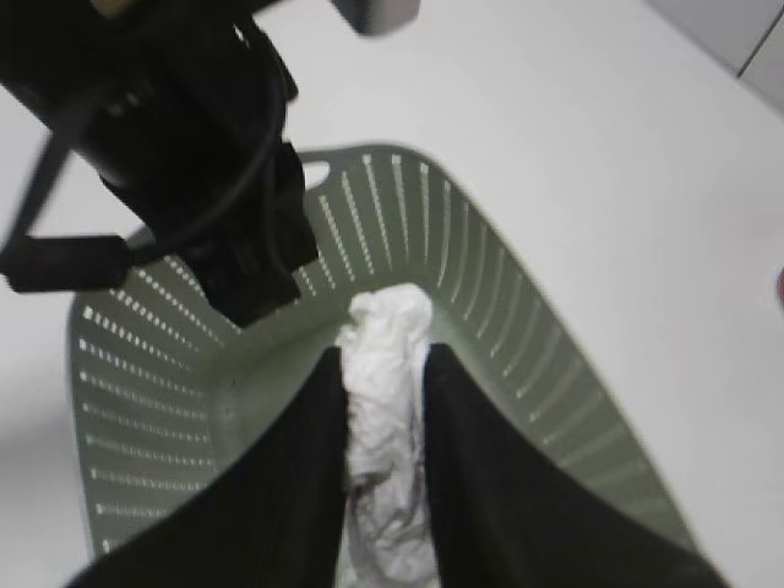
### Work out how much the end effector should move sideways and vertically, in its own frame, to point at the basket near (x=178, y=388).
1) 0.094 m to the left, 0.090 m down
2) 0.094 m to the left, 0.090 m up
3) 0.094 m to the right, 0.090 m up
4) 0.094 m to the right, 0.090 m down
1)

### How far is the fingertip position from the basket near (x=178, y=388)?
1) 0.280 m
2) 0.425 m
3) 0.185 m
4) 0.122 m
3)

